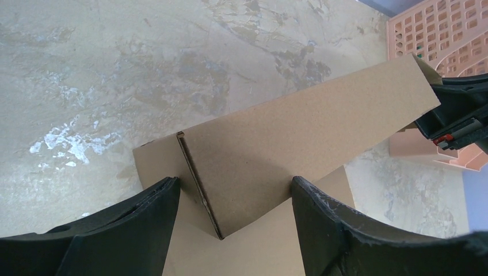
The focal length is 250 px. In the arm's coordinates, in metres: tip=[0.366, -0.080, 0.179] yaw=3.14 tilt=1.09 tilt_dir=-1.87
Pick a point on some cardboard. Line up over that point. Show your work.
Cardboard: at (298, 134)
Going straight down, the gripper lands at: (234, 182)
Gap right in the picture: about 0.036 m
Gap up in the picture: about 0.030 m
Picture right, in the arm's axes = (cos(yaw), sin(yaw)) = (cos(3.14), sin(3.14)) = (-1.000, 0.002)
Picture up, in the arm's axes = (-sin(yaw), cos(yaw)) = (-0.002, -1.000)
Move = gap right * picture right + gap up * picture up = 0.036 * (-1.000, 0.002) + 0.030 * (-0.002, -1.000) = (-0.036, -0.030) m
New position = tip + move = (0.366, -0.080) + (-0.036, -0.030) = (0.330, -0.110) m
Distance to move = sqrt((-0.036)^2 + (-0.030)^2) = 0.047 m
Lined up before the move (within 0.02 m)? 0.047 >= 0.02, so no
